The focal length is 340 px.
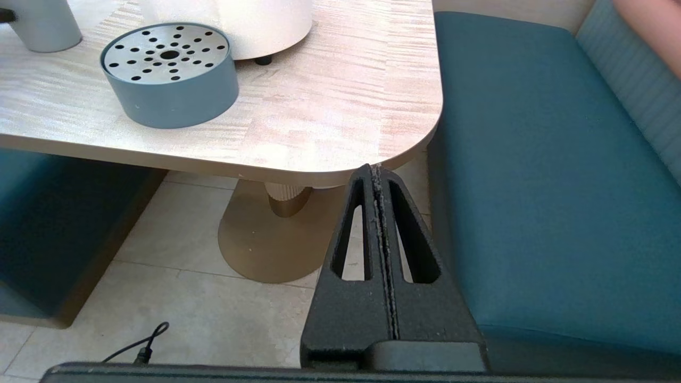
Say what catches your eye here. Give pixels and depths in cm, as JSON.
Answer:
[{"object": "blue seat", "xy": [531, 186], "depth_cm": 67.5}, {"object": "floor", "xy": [176, 276], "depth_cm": 98.3}, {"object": "drip tray", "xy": [169, 74], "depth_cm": 31.2}]

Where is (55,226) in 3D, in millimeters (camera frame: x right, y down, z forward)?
(-644, 75, 770)

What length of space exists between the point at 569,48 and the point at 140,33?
1173 mm

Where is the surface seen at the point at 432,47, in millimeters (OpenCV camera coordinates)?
(126, -199, 466)

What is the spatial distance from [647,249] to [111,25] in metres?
0.934

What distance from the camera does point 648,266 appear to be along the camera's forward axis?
22.54 inches

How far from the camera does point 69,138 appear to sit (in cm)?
33.2

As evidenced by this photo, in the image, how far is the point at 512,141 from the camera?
2.488 ft

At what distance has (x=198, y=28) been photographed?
0.365 m

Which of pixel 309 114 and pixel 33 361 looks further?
pixel 33 361

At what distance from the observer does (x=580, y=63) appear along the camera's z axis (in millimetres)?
983

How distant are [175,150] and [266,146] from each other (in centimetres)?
8.4

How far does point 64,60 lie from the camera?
0.417 m

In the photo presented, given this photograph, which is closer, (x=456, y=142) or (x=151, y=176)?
(x=456, y=142)

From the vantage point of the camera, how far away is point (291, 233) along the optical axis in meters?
1.083

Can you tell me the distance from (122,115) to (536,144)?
0.773 meters

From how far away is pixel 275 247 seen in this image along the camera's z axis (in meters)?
1.051

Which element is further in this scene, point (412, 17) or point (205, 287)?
point (205, 287)
